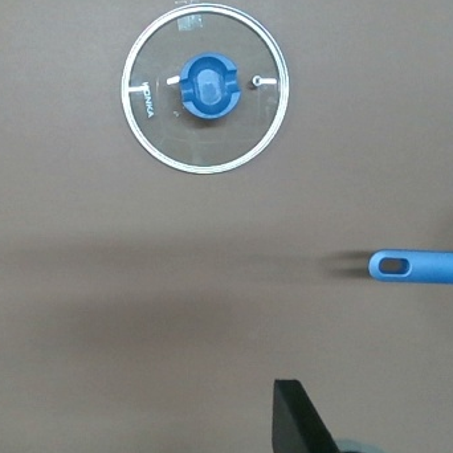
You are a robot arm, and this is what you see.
wrist frame vert delta from the tool axis to the lid at <203, 93> - Up: 129 mm.
the lid at <203, 93> left/right of gripper - Right.
forward gap from the fingertips along the tool axis to the lid at <203, 93> - 328 mm.
